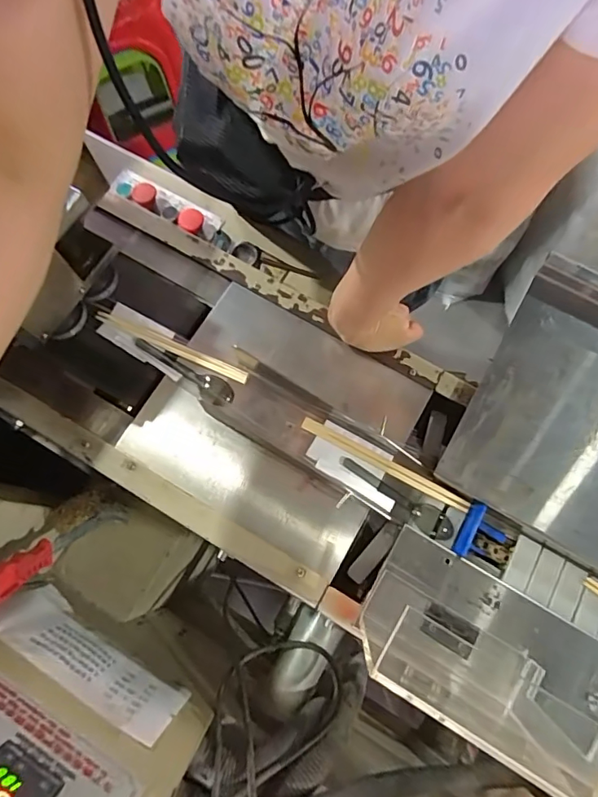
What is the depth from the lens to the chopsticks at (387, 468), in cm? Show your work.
Opposite edges: (303, 419), (468, 508)
Real span across the view: about 20.0 cm
Apparent span = sqrt((468 - 303)^2 + (508 - 419)^2) = 187 px
Focal length: about 500 px
Distance from the camera = focal length * real span / apparent span = 500 * 20.0 / 187 = 53.5 cm
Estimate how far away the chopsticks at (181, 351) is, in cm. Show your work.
Opposite edges: (98, 312), (247, 381)
Real span across the view: about 18.8 cm
Apparent span = sqrt((247 - 98)^2 + (381 - 312)^2) = 164 px
Distance from the camera = focal length * real span / apparent span = 500 * 18.8 / 164 = 57.3 cm
